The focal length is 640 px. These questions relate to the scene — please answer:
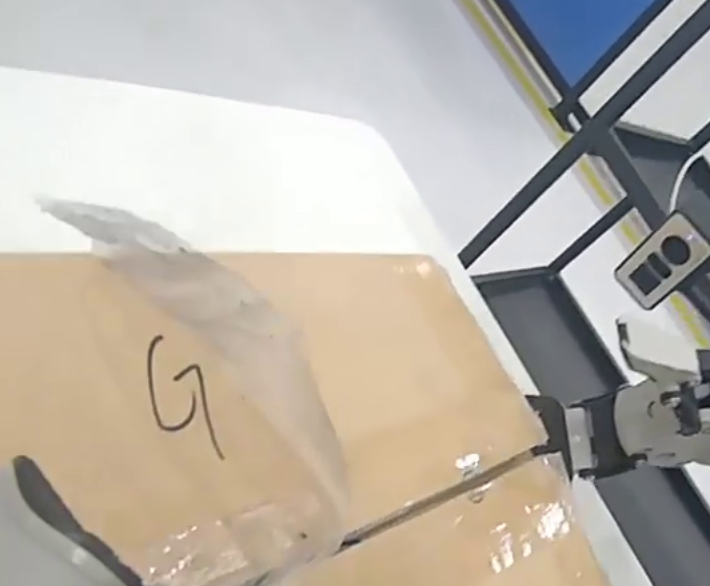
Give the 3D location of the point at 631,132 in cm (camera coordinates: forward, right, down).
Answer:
(82.0, 35.1, -21.1)

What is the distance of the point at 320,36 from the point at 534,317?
1.45 metres

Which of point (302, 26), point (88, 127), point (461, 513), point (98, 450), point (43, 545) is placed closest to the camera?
point (43, 545)

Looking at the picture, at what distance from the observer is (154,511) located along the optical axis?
187 mm

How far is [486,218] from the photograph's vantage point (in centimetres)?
216.9

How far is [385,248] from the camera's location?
625 millimetres

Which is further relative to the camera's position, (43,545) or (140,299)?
(140,299)

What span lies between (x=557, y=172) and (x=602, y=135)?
3.04 inches

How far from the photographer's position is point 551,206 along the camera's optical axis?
2.54 m

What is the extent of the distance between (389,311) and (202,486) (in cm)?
13.3

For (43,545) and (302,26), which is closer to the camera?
(43,545)

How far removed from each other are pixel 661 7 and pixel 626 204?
212.7 cm

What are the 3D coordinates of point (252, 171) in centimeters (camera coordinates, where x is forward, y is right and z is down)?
(57.9, -7.9, -9.5)

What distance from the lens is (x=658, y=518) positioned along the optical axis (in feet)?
3.09

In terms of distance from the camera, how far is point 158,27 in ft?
6.00

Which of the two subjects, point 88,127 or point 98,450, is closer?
point 98,450

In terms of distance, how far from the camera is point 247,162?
58.4 cm

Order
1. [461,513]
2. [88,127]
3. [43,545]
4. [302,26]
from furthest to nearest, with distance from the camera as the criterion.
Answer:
[302,26], [88,127], [461,513], [43,545]

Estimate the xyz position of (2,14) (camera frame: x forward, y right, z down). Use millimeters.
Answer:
(1553, -688, -542)

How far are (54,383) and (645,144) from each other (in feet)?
2.70

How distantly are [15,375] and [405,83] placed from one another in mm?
2344

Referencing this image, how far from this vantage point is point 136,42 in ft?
5.73

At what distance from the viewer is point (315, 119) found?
0.69m
